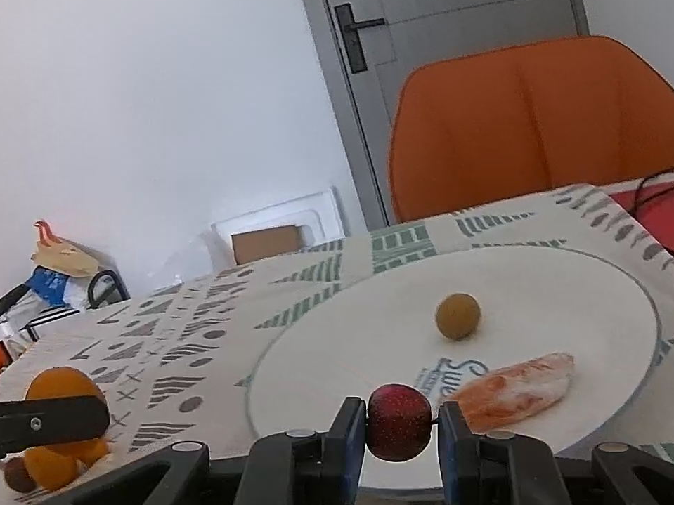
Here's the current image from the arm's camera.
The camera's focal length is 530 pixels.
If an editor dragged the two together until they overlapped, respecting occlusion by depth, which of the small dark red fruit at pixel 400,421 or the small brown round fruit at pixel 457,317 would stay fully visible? the small dark red fruit
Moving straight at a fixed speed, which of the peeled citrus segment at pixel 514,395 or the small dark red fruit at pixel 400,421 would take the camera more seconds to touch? the peeled citrus segment
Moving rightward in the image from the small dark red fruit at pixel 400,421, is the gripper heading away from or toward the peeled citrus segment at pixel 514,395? toward
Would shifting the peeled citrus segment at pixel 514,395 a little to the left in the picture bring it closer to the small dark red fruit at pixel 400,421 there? yes
